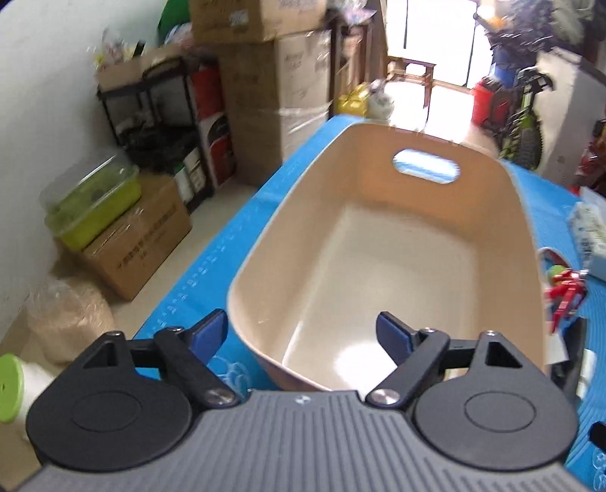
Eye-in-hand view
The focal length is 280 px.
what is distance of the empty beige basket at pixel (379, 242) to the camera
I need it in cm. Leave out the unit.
33.7
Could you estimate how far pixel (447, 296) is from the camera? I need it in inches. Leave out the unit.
11.0
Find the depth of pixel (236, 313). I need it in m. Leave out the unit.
0.147
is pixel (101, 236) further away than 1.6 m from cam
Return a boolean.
False
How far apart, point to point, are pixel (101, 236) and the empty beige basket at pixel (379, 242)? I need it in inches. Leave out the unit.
30.7
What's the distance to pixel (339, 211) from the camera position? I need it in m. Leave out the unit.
0.345
